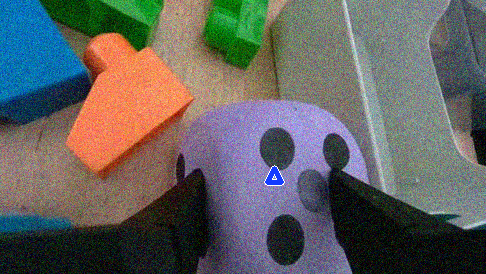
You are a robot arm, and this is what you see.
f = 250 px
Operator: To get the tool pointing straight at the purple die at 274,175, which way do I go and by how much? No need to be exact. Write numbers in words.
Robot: Zero centimetres right, then one centimetre up.
